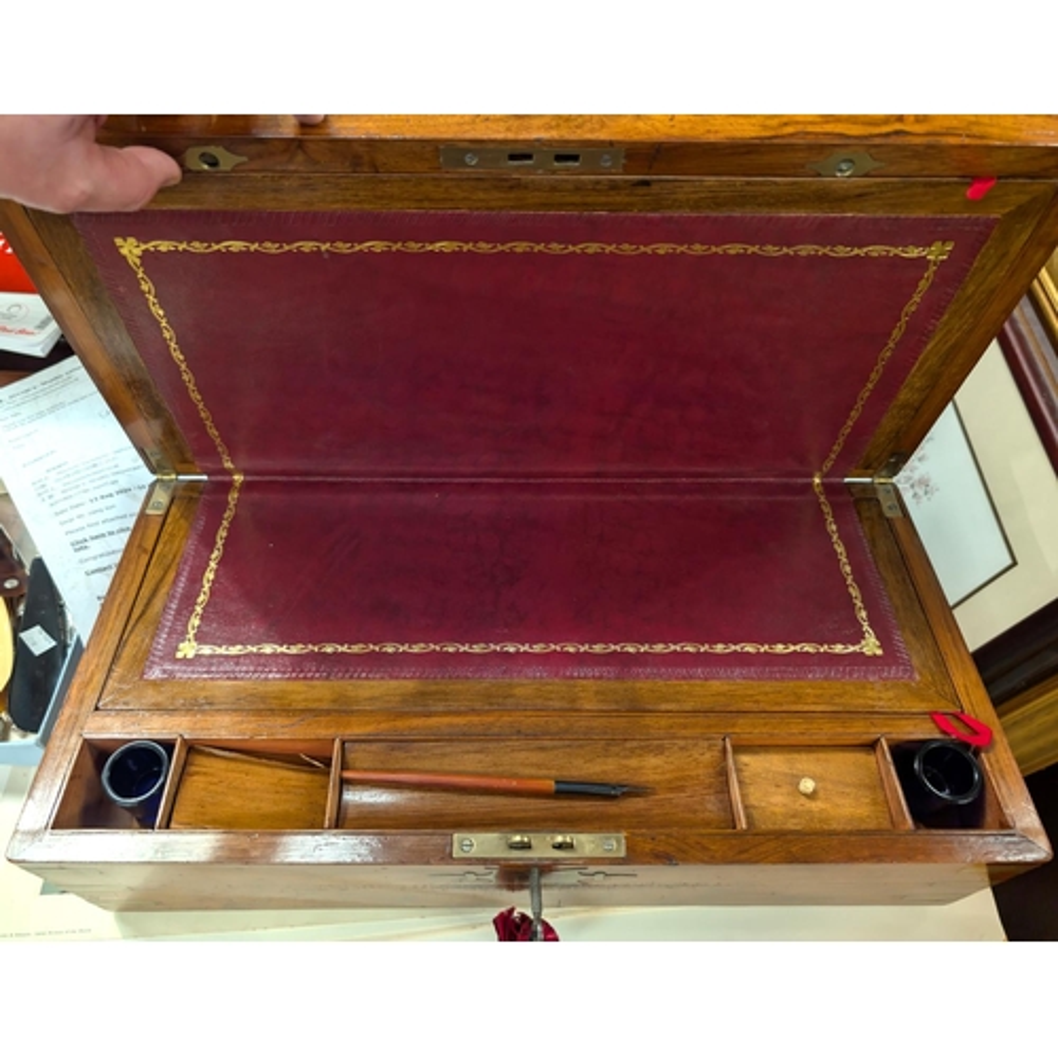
longest side of the wooden interior compartment located at (542, 758): 167 mm.
sensor-to-wooden interior compartment located at (542, 758) distance: 547 mm.
the burgundy leather panel located at (527, 339) size along longest axis: 353 mm.
estimated depth of the hinged brass fitting on lid located at (534, 159): 475 mm.
camera depth of the burgundy leather panel located at (527, 339): 552 mm.
